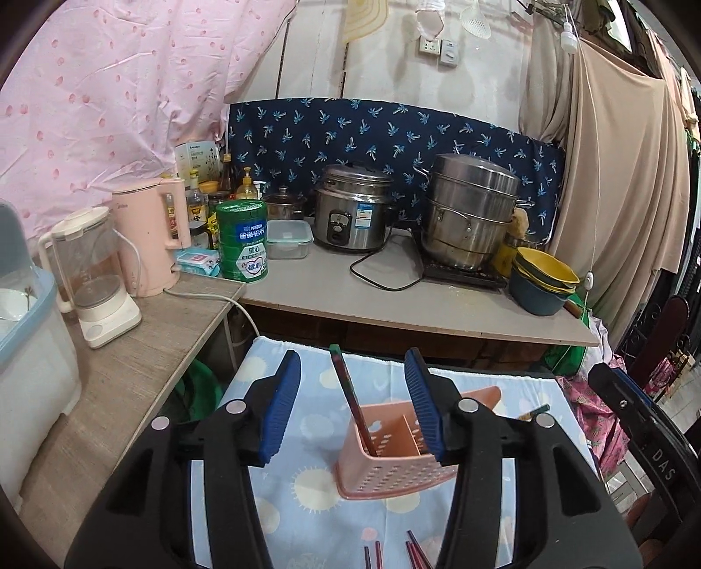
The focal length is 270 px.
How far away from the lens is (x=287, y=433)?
0.332m

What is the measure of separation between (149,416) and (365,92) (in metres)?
1.225

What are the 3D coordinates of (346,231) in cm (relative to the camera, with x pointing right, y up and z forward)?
(-1.5, 15.8, 79.9)

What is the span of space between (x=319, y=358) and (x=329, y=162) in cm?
80.3

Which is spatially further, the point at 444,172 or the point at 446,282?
the point at 446,282

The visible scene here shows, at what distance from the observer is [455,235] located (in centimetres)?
70.9

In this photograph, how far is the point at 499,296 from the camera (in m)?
0.748

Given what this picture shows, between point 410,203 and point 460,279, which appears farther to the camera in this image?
point 410,203

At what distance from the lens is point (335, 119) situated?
35.07 inches

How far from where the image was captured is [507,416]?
1.291 feet

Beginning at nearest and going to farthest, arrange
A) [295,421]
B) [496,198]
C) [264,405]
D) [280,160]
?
[264,405]
[295,421]
[496,198]
[280,160]

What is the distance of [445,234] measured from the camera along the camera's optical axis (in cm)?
73.0

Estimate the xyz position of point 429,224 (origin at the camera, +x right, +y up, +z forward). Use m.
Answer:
(0.235, 0.180, 0.779)

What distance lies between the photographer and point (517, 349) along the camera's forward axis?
0.744 m

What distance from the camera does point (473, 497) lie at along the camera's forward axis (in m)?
0.041

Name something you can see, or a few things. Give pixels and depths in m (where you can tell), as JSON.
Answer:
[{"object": "blue patterned cloth", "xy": [307, 517]}, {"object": "plastic bin", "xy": [26, 346]}, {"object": "rice cooker", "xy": [351, 215], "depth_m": 0.778}, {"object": "counter", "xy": [394, 302], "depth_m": 0.646}, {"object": "dark red chopstick", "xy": [351, 403]}, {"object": "pink perforated utensil basket", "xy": [394, 455]}]

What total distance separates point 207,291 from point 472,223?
0.685m

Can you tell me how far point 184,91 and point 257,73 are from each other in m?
0.433
